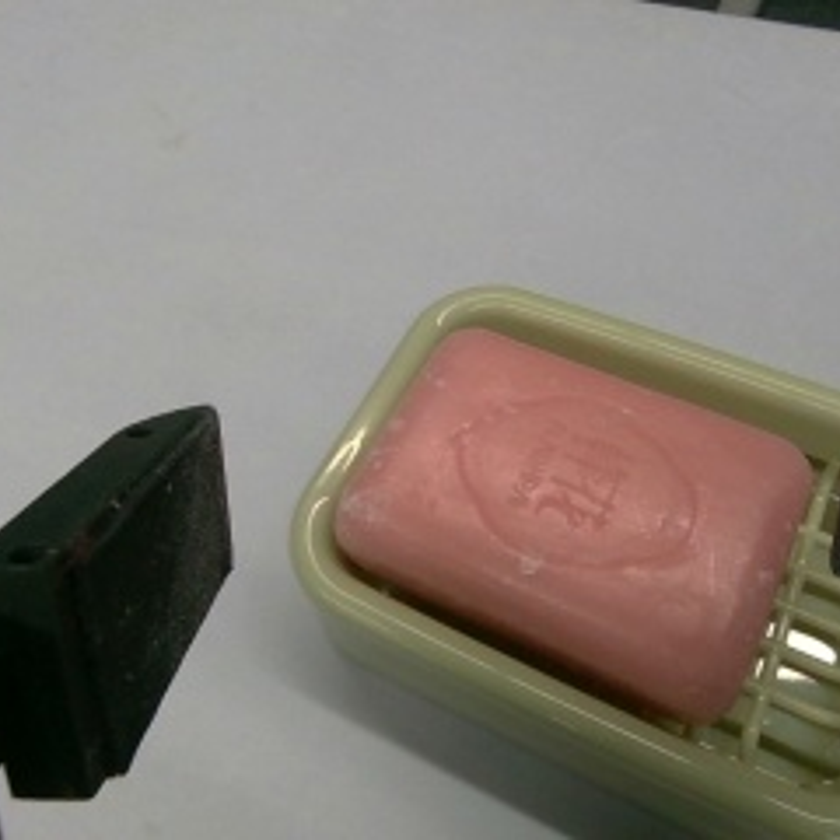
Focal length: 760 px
The pink soap bar near (x=568, y=505): how wide? (in centimetres) Return JSON. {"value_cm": 5}
What's the physical length of the pink soap bar near (x=568, y=505)? (in centimetres) Return JSON. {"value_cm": 8}
What's the camera's distance to the pink soap bar near (x=568, y=505)? (in centimetres) Return JSON. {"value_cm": 13}
